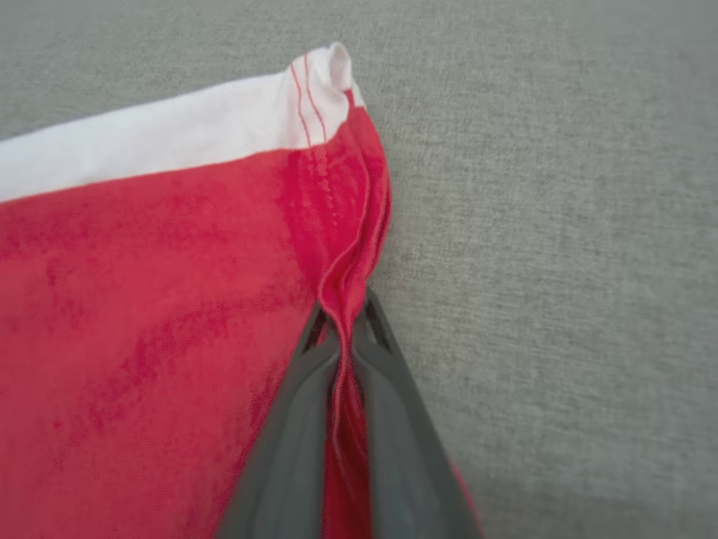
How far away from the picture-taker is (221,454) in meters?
0.091

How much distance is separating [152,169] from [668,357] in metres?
0.163

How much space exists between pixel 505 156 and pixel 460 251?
0.037 meters

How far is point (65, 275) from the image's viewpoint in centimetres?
11.2

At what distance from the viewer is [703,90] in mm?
128

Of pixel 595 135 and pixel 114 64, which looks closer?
pixel 595 135

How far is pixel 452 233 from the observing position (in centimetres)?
11.1

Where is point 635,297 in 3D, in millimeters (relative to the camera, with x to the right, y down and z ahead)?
(73, 7, 102)

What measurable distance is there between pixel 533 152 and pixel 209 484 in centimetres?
13.3

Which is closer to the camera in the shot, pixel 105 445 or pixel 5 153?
pixel 105 445

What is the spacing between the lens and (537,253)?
0.108 meters

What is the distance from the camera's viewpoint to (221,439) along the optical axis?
0.302 ft

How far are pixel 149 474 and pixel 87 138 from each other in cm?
12.0

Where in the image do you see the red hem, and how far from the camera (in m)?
(347, 247), 0.104 m

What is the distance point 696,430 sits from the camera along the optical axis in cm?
9.1

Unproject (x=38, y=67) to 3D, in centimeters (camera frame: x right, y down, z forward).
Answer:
(-15.0, -9.5, 15.7)

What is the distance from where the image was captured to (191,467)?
0.090 m

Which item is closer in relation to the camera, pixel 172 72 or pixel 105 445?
pixel 105 445
